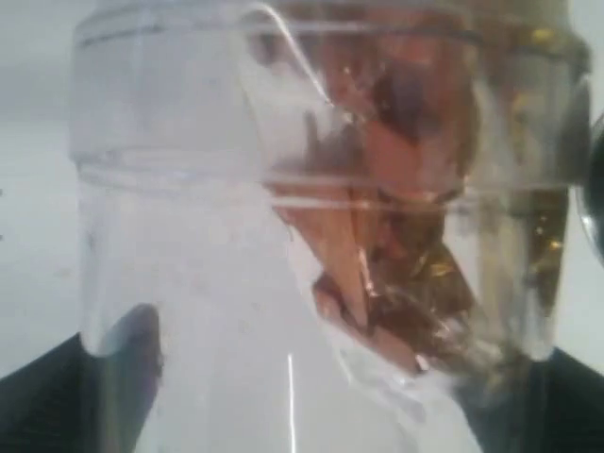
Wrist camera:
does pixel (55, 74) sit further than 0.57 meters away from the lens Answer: No.
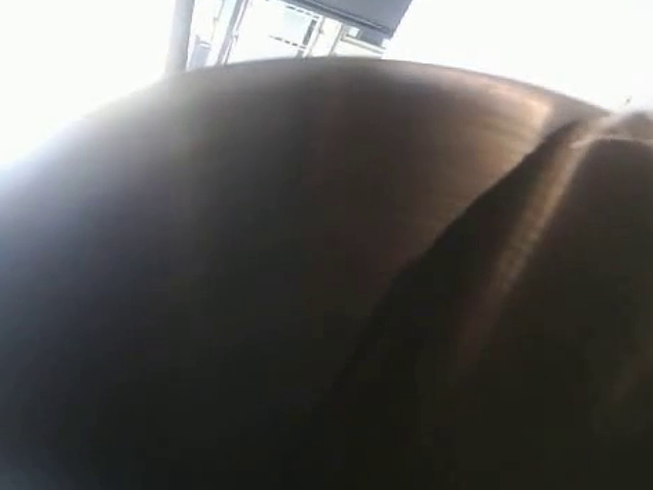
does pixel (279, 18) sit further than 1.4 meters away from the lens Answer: Yes.
